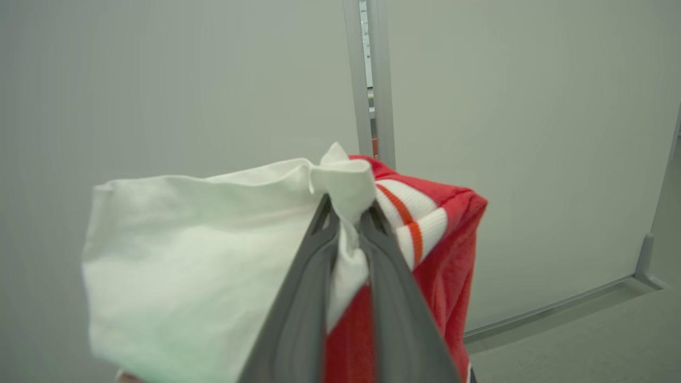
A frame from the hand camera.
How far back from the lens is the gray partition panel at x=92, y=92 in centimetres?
~42.8 cm.
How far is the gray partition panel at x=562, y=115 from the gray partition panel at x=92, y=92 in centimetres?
~100.2 cm.
